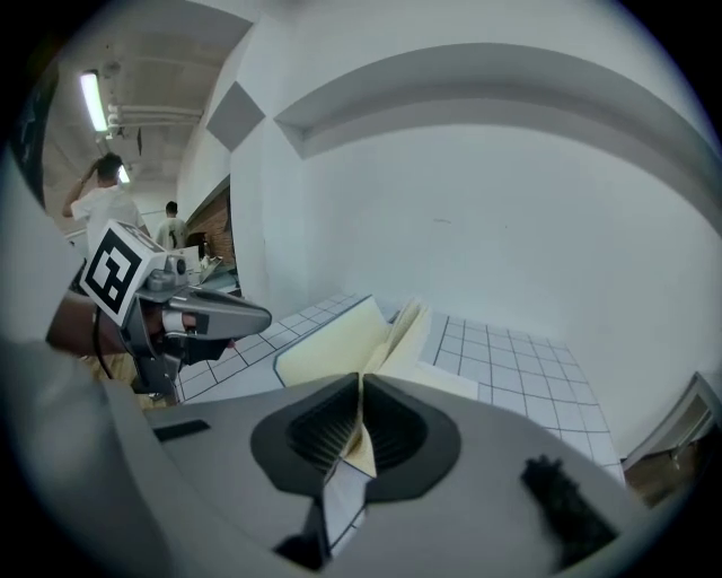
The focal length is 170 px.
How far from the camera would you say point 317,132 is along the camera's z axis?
0.552 metres

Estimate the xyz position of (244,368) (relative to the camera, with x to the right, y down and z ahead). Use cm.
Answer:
(-23.8, 15.9, 28.2)

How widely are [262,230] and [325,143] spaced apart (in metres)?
0.431

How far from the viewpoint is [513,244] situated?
0.359 metres

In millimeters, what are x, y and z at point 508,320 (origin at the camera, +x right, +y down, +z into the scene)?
(429, 92, 413)

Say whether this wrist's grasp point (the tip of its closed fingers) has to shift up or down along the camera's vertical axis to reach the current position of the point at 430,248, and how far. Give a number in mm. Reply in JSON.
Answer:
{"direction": "up", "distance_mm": 174}

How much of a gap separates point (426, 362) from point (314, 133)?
0.913 m

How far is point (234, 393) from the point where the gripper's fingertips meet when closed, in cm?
27.7

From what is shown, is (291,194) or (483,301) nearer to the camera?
(483,301)

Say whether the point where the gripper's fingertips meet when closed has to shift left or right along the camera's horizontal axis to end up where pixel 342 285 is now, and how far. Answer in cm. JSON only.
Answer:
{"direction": "left", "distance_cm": 8.1}

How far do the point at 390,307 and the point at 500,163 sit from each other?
21.13 inches

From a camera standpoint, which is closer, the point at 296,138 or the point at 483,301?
the point at 483,301

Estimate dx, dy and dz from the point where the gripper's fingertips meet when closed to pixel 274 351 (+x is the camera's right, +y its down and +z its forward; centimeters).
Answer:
(-18.9, 8.5, 23.3)

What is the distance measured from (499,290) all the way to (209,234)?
2.749 m

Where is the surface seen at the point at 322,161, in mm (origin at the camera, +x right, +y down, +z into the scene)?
(-168, -514, 586)

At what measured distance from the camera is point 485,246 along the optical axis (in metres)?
0.402

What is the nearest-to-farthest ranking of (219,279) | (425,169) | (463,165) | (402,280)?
(463,165), (425,169), (402,280), (219,279)

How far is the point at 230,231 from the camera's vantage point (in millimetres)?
909

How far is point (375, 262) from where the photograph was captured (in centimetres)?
59.6

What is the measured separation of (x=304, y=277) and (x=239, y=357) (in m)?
0.540

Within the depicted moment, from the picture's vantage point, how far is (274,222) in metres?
0.616

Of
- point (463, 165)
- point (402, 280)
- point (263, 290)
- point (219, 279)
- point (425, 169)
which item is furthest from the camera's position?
point (219, 279)

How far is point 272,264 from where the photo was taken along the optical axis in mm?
649

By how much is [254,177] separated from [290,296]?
538 millimetres

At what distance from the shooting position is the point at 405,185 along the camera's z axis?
464mm

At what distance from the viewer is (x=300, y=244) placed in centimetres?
74.9
